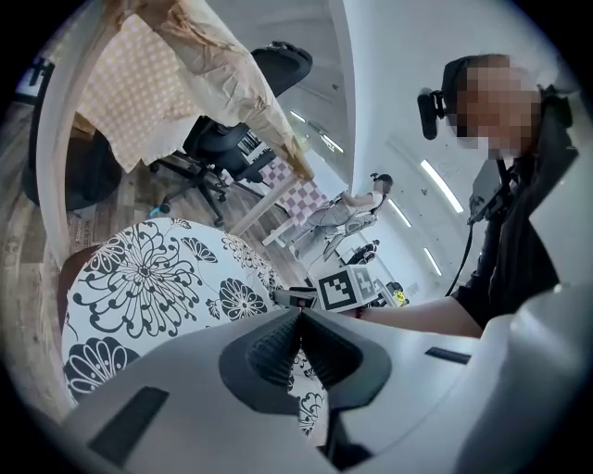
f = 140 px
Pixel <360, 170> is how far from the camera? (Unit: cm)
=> I'd estimate 395cm.
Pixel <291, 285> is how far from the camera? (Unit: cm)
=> I'd estimate 132cm.
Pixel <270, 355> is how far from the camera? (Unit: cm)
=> I'd estimate 7cm.
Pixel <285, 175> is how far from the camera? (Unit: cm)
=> I'd estimate 124cm.
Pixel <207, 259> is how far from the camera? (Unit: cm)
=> I'd estimate 21cm.
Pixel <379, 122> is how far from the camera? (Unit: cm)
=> I'd estimate 221cm.
